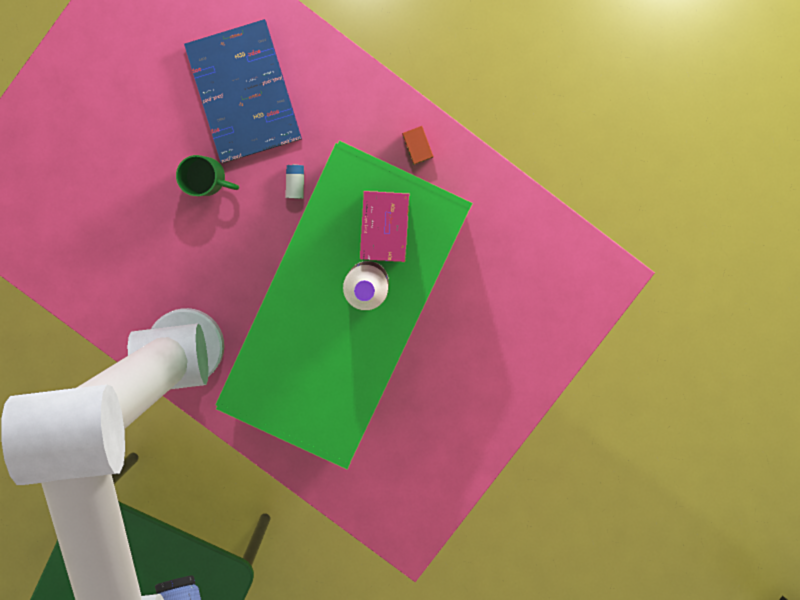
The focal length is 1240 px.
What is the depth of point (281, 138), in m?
2.277
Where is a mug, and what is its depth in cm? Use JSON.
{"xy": [201, 176], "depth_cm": 230.4}
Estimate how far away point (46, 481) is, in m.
1.465
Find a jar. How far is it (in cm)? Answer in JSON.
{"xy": [179, 589], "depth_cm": 198.9}
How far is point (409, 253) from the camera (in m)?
2.004
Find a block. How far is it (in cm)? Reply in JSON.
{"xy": [417, 145], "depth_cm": 225.2}
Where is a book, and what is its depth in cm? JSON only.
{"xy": [243, 91], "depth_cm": 227.0}
